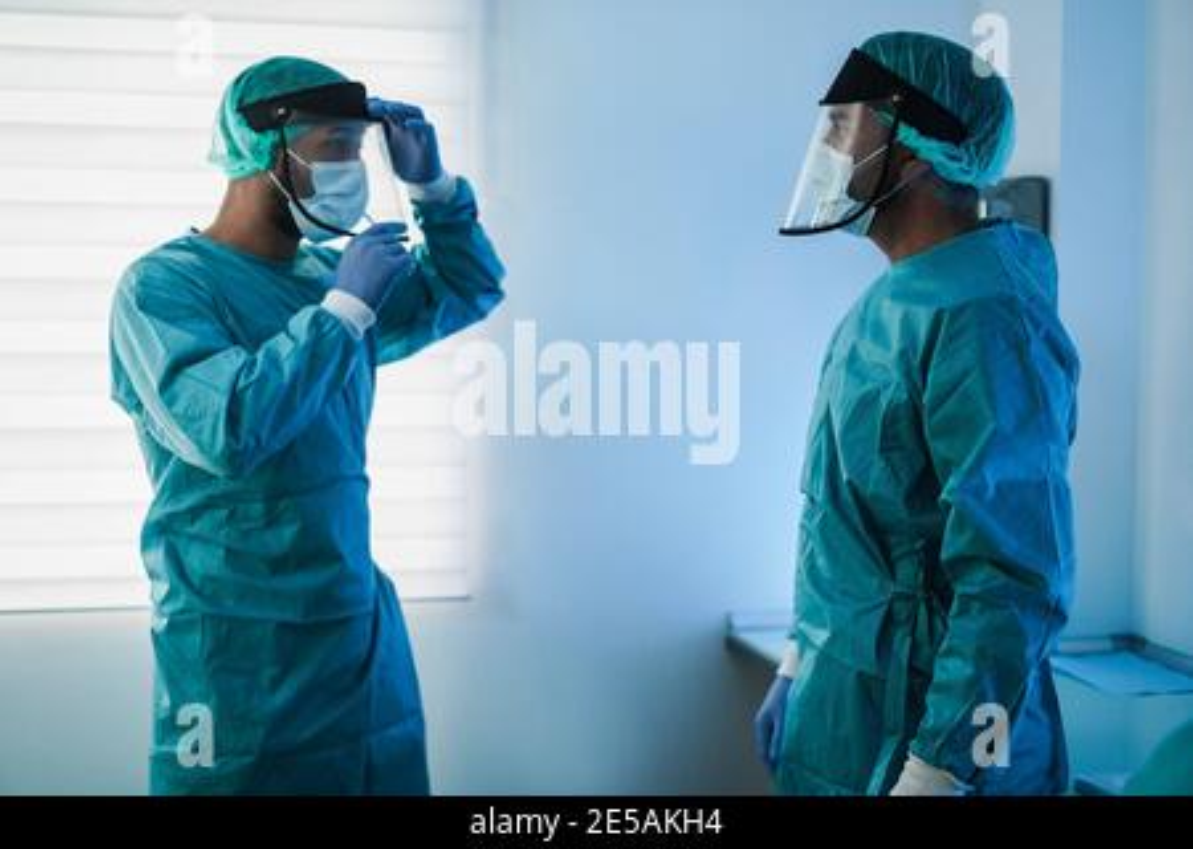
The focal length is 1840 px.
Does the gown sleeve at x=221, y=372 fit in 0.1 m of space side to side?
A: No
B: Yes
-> A
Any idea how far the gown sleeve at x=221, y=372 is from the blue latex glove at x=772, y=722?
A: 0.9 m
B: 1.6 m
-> A
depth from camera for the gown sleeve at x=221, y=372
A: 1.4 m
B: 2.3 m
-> B
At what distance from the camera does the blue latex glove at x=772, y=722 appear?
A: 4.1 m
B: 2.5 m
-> B
